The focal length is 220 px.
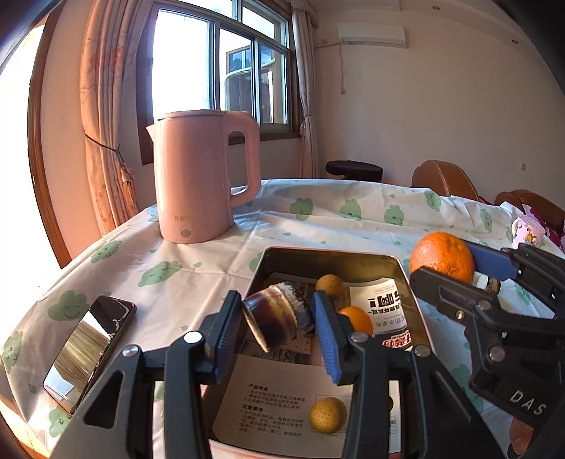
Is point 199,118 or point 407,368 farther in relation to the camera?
point 199,118

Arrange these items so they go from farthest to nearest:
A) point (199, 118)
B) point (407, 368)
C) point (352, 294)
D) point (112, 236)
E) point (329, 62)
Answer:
point (329, 62), point (112, 236), point (199, 118), point (352, 294), point (407, 368)

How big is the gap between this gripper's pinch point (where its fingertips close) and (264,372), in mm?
73

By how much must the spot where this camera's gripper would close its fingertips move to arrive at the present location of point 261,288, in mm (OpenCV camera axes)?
(-16, 17, 103)

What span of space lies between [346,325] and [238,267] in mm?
207

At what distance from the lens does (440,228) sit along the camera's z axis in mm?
358

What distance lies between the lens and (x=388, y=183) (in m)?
2.221

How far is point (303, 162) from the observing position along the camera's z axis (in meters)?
2.272

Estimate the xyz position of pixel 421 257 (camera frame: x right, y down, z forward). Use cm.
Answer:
(8.2, 0.9, 10.2)

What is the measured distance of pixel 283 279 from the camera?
0.247 metres

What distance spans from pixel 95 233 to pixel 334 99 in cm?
259.1

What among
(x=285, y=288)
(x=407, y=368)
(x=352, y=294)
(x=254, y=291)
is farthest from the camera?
(x=352, y=294)

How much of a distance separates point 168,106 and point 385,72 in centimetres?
225.9

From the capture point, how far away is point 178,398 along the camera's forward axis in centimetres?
4.5

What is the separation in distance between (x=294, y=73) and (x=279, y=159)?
3.463 ft

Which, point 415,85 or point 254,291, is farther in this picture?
point 415,85

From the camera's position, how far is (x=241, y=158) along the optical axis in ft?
4.841

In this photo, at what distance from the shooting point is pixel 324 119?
7.367ft

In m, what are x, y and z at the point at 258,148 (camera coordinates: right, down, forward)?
(-0.030, -0.157, 0.342)

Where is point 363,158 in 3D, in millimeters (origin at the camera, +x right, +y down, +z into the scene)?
(1024, -975, 2247)

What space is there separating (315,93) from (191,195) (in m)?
2.377

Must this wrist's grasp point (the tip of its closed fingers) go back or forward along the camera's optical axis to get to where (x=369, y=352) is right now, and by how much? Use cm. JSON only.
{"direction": "back", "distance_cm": 6.5}

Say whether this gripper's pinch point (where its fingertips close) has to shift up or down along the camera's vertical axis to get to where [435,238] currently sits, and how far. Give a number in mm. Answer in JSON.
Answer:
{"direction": "up", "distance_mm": 36}

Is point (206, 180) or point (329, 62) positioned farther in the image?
point (329, 62)

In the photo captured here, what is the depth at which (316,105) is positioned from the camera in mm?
2110

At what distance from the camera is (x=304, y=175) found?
7.640 ft

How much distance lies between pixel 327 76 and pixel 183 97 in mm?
1857
